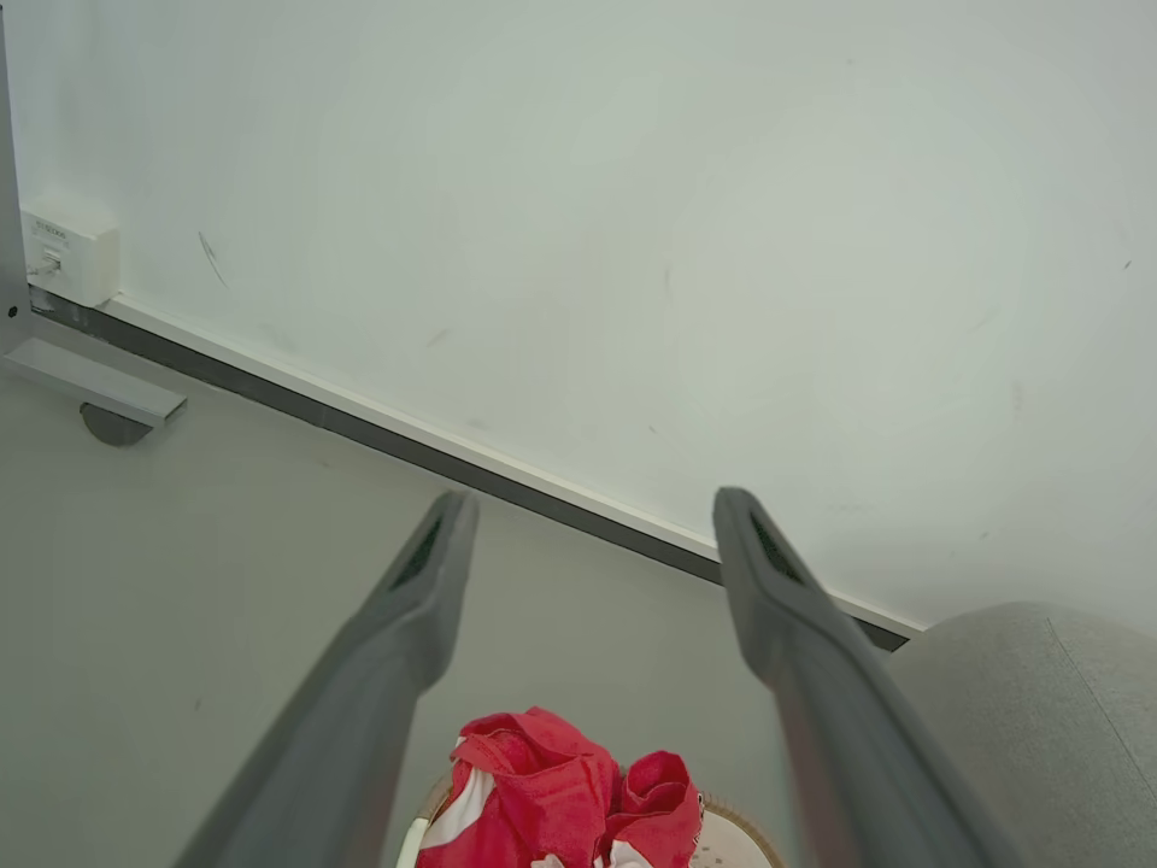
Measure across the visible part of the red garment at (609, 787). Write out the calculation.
True size ≈ 17.0 cm
Endpoints: (452, 787), (694, 787)
Apparent size = 694 - 452 = 242 px
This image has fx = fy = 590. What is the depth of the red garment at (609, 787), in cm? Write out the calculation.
Depth = focal length · true size / apparent size = 590 · 17.0 / 242 = 41.4 cm
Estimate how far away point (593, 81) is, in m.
0.533
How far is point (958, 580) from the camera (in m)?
0.854
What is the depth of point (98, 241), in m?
0.629
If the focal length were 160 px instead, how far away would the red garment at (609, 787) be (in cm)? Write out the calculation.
Depth = focal length · true size / apparent size = 160 · 17.0 / 242 = 11.2 cm
